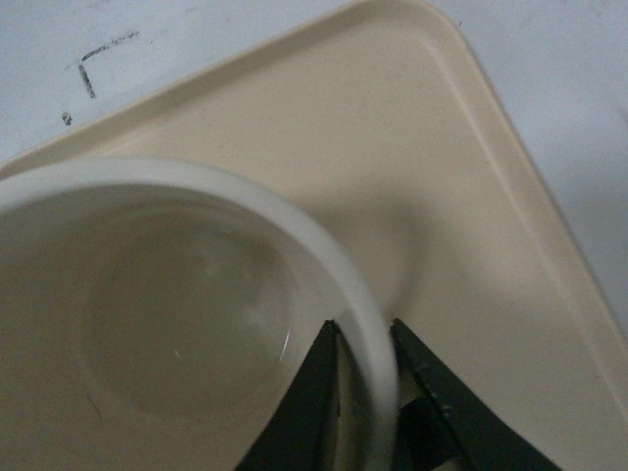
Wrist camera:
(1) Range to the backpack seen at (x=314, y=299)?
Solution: I don't see a backpack.
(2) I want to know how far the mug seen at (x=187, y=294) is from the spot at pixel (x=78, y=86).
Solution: ~0.113 m.
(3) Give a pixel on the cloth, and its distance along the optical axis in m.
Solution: I can't find the cloth in this picture.
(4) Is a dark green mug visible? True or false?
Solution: False.
